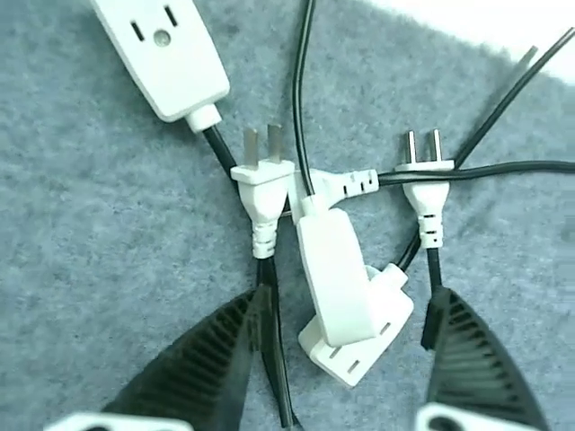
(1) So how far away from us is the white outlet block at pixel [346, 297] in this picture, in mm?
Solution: 153 millimetres
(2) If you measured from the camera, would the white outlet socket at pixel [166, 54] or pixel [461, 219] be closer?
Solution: the white outlet socket at pixel [166, 54]
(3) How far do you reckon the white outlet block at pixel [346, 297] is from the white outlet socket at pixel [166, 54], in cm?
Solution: 10.8 centimetres
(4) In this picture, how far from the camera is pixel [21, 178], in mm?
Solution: 155 millimetres
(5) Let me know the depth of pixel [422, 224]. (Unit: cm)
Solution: 18.8 centimetres
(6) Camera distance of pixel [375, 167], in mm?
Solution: 191 millimetres
